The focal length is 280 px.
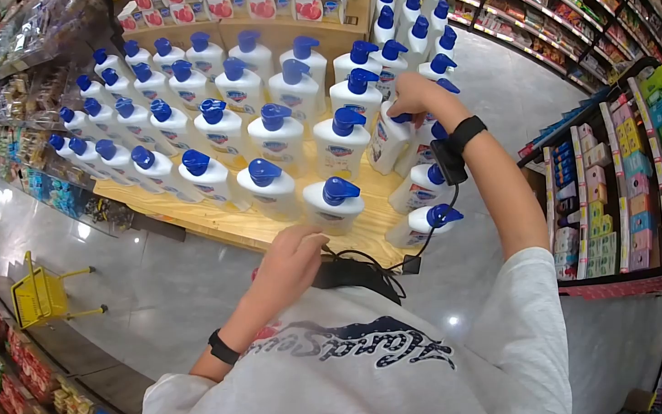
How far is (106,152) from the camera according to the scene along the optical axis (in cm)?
43.1

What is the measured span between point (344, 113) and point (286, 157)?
0.166m

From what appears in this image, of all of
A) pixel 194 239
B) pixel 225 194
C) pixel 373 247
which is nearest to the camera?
pixel 225 194

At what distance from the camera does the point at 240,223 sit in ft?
2.051

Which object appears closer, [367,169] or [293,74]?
[293,74]

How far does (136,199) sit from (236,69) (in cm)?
46.2

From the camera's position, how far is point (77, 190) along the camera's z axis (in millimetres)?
816

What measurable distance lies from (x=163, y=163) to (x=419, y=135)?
487mm

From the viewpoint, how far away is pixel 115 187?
64.0 cm

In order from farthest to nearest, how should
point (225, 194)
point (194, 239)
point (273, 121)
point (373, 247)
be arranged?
1. point (194, 239)
2. point (373, 247)
3. point (225, 194)
4. point (273, 121)

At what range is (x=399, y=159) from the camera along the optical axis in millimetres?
646

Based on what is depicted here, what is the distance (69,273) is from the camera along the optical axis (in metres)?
1.345

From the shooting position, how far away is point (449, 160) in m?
0.357

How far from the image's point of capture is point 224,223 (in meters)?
0.628

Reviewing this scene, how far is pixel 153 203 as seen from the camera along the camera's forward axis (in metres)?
0.635

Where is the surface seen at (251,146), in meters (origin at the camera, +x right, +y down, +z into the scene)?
(-0.181, -0.141, 0.619)

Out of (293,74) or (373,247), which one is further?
(373,247)

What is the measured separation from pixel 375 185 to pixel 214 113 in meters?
0.395

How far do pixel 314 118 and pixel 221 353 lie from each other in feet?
1.656

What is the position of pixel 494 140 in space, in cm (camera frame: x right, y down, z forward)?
(21.0, -8.4, 30.6)

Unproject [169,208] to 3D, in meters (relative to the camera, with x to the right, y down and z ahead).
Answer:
(-0.403, 0.004, 0.620)

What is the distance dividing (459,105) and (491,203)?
135 mm

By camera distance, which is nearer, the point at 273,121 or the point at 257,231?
the point at 273,121
